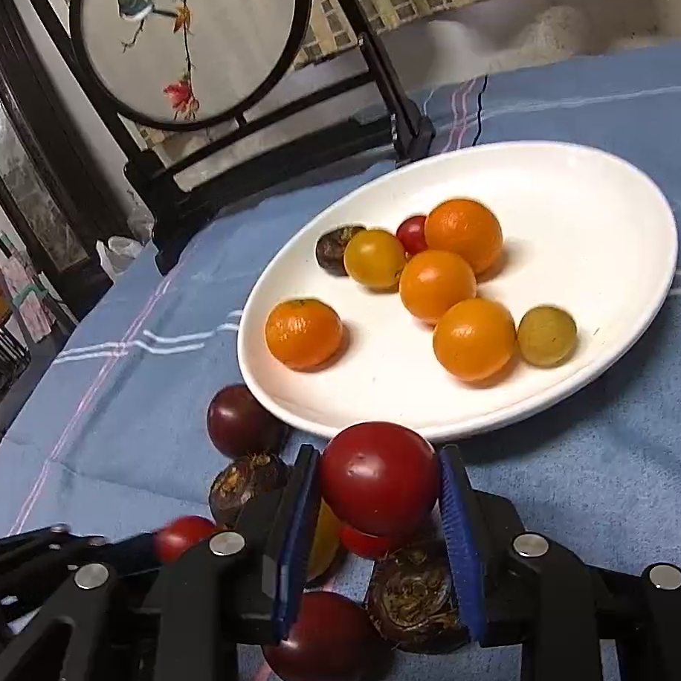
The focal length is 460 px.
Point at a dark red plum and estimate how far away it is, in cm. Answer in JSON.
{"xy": [378, 477], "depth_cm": 11.3}
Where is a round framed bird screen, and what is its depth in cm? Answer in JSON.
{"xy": [192, 10], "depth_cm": 35.9}
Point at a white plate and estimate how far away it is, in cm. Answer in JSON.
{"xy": [601, 185], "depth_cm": 24.8}
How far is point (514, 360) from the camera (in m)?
0.20
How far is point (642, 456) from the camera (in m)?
0.15
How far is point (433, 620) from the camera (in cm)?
12.6
